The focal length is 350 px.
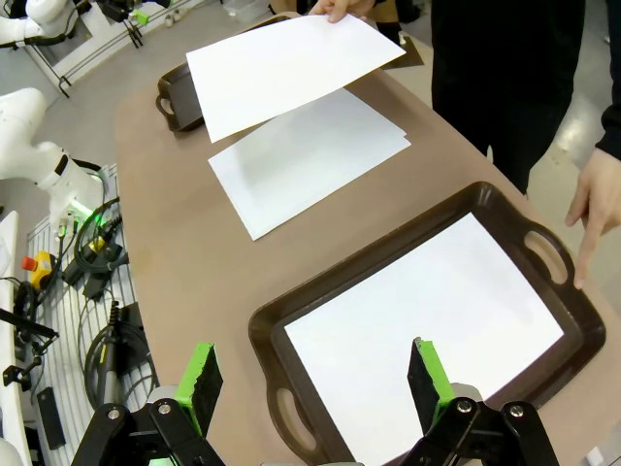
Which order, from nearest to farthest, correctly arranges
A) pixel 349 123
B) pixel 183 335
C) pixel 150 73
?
pixel 183 335 → pixel 349 123 → pixel 150 73

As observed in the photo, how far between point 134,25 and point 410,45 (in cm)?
325.2

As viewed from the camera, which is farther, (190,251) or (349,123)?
(349,123)

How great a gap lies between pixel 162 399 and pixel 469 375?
366 mm

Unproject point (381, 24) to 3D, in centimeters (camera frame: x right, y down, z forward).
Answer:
(41.1, -129.9, 176.4)

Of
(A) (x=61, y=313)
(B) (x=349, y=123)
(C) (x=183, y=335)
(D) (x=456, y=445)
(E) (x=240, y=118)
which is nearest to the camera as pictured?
(D) (x=456, y=445)

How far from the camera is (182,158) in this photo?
2.132 ft

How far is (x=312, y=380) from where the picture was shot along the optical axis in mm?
401

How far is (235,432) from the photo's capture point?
0.393 meters

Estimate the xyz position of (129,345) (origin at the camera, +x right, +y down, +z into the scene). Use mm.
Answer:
(-378, 208, 636)

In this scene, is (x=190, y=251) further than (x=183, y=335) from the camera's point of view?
Yes

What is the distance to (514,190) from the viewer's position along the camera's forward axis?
1.495 ft

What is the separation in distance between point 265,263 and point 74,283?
2.009 feet

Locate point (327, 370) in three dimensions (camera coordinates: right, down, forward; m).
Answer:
(0.018, 0.151, 0.402)

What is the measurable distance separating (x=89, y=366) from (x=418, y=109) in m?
0.851

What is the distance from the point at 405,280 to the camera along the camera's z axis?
43.3cm

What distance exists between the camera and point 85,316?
0.703 meters

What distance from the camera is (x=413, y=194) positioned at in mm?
494

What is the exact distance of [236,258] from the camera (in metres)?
0.513

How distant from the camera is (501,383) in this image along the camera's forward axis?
0.344m

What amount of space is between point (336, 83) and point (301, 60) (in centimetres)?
7.5

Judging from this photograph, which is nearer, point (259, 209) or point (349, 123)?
point (259, 209)

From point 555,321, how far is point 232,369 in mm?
423
